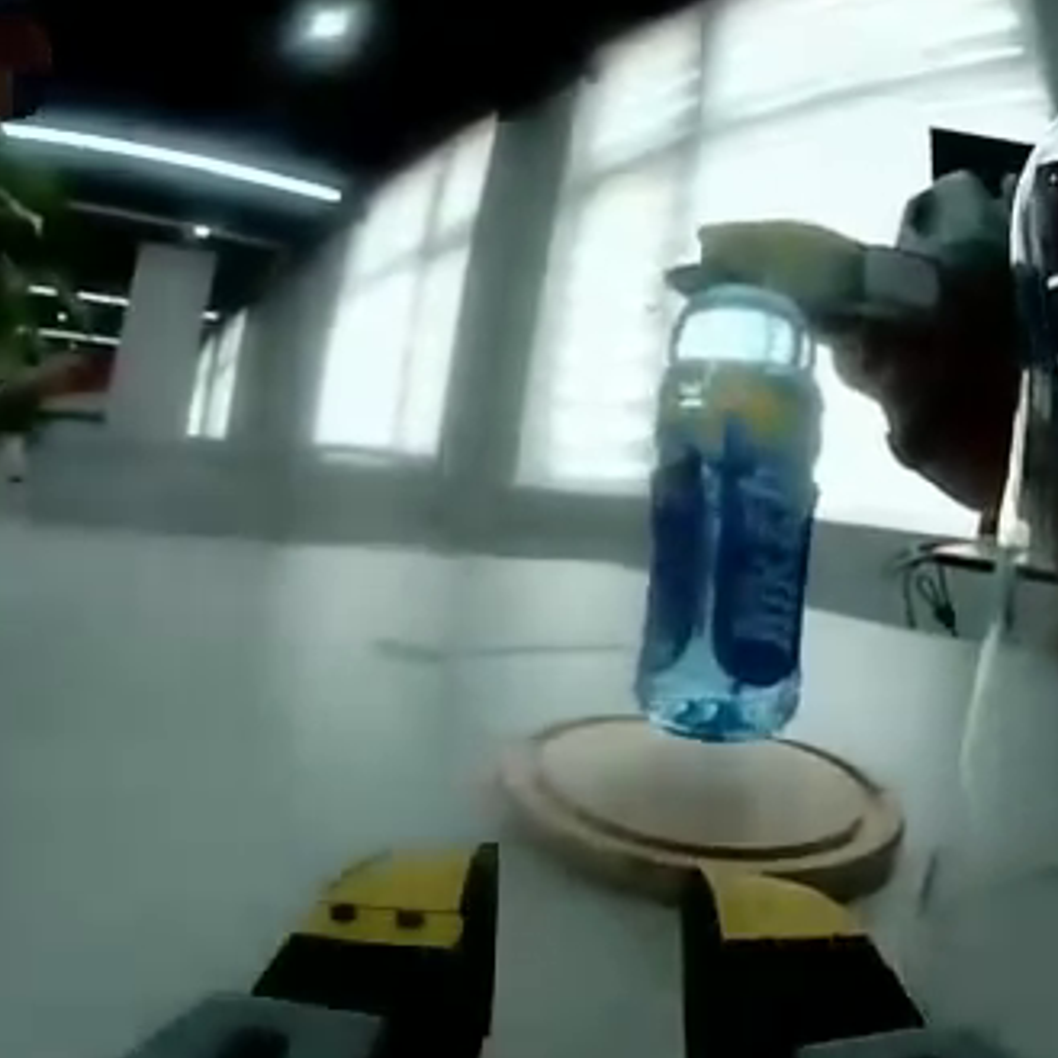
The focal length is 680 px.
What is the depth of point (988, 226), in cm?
26.1
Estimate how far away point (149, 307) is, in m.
3.718
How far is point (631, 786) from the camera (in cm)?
26.3
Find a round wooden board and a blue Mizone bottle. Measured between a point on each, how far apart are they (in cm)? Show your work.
Round wooden board: pixel (638, 802), depth ≈ 24.8 cm
Blue Mizone bottle: pixel (738, 416), depth ≈ 24.5 cm
Difference in the image plane ≈ 15.0 cm
Depth difference = 24.8 - 24.5 = 0.3 cm
Total distance = √(difference in the image plane² + depth difference²) = √(15.0² + 0.3²) = 15.0 cm
